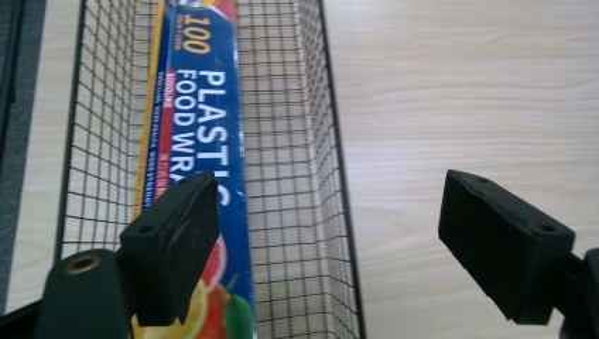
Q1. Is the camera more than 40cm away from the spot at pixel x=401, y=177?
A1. no

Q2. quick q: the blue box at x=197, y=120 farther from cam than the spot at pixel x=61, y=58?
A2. no

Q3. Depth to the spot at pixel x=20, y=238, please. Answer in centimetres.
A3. 21.2cm

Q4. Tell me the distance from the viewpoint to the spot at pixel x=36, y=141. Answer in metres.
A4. 0.230m

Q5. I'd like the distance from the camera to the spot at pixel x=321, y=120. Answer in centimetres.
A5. 26.4cm

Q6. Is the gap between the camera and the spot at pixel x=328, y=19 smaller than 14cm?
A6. no

